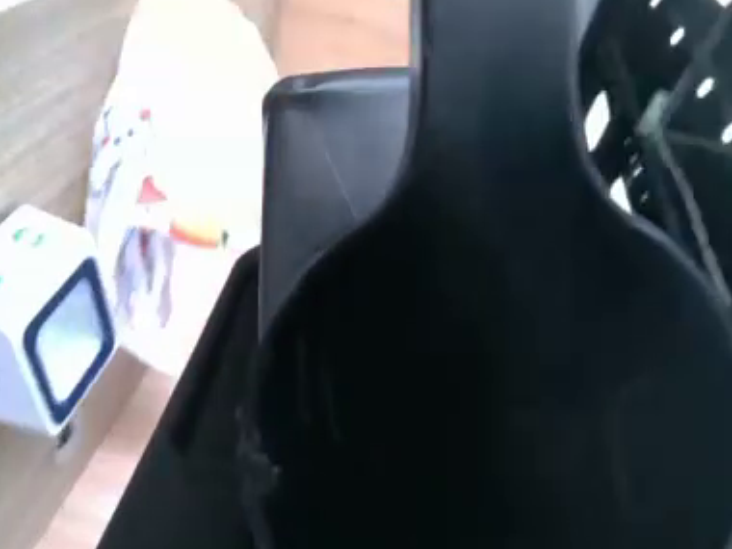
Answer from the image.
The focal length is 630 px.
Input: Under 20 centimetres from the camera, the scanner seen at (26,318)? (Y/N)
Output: N
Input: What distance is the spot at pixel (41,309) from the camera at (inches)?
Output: 14.0 inches
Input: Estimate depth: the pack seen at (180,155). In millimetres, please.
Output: 491 millimetres
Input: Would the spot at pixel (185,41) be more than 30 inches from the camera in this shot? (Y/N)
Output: N
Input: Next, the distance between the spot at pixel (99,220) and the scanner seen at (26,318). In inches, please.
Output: 5.6 inches
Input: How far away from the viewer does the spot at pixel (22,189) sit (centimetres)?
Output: 39.9 centimetres
